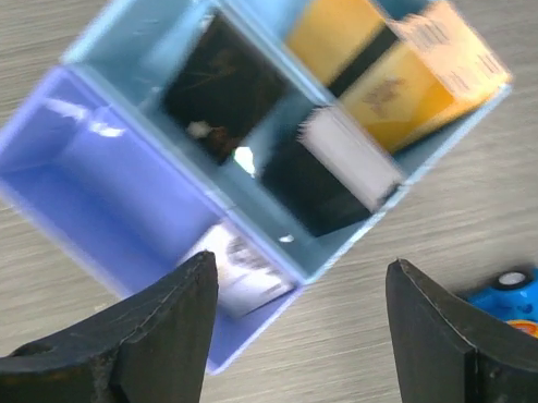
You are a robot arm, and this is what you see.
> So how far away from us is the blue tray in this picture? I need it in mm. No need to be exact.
roughly 312mm
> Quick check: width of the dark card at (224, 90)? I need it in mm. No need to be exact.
roughly 50mm
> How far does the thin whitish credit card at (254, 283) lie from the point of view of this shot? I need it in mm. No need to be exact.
roughly 276mm
